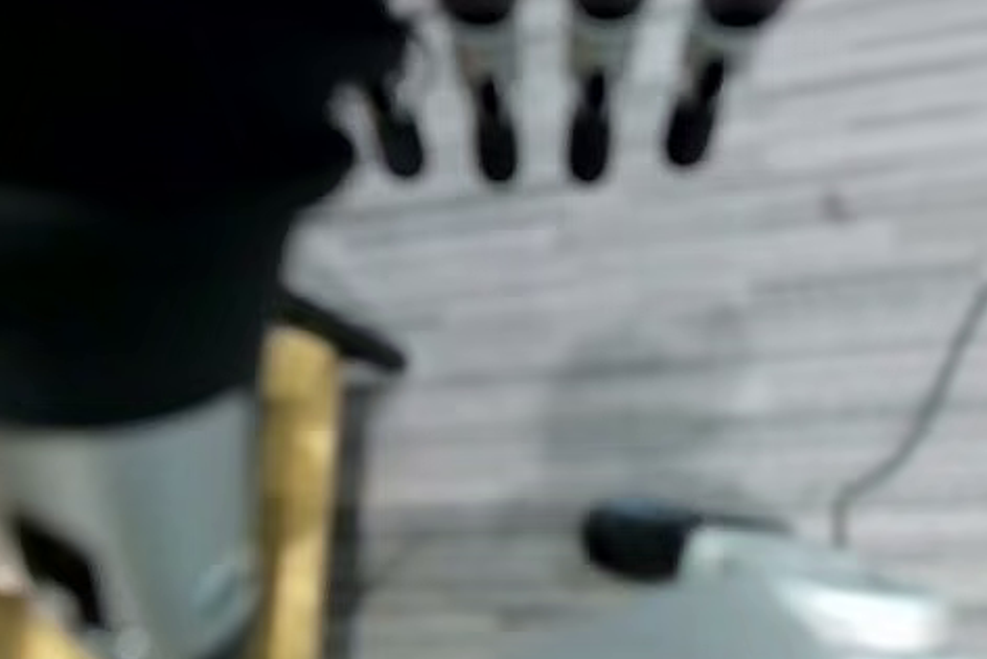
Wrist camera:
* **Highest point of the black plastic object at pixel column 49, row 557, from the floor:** 53cm
